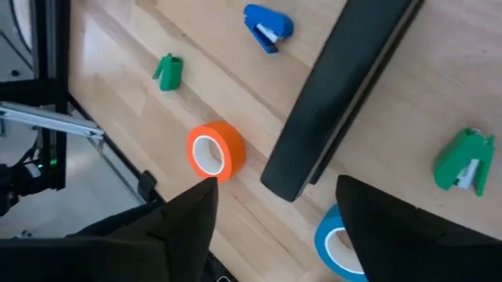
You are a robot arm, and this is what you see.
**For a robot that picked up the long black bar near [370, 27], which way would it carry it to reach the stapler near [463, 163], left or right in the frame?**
right

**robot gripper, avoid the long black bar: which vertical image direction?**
down

